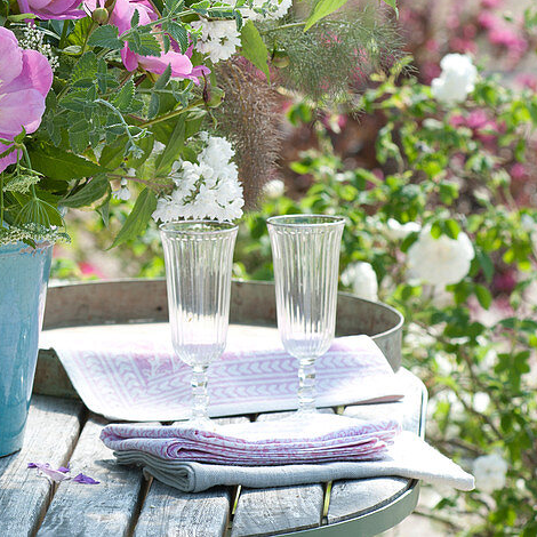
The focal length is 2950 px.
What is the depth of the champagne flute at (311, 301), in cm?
233.8
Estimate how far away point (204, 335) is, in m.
2.30
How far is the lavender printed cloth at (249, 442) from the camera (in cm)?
227.0
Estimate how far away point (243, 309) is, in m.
2.68
